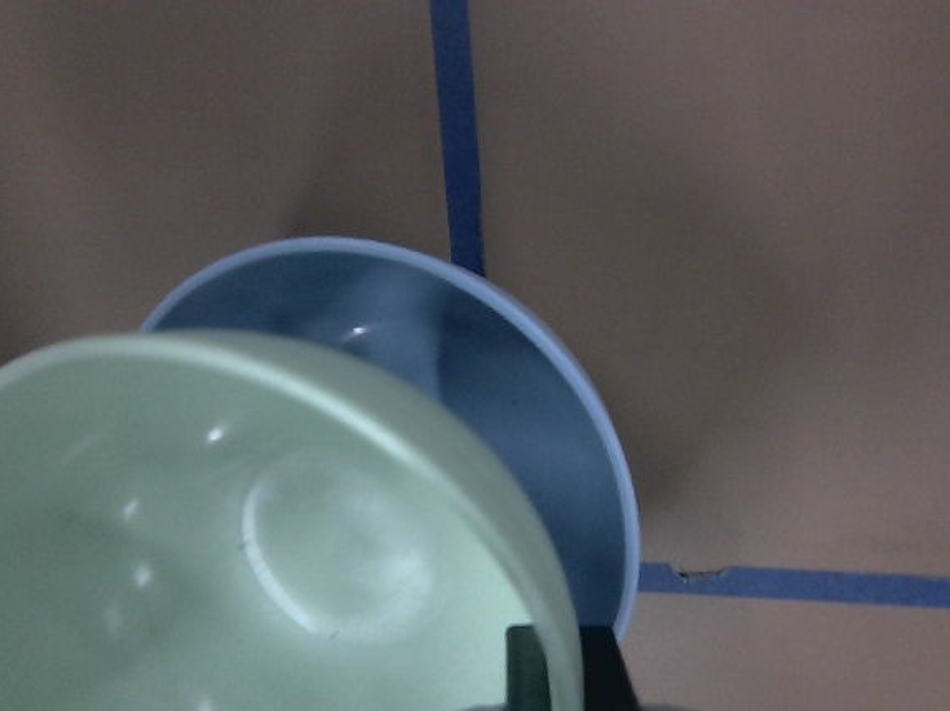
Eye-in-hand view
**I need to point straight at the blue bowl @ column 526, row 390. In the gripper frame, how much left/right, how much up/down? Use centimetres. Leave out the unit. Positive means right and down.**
[-0.5, -5.3]

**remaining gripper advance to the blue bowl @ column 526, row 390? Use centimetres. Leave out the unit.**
6.4

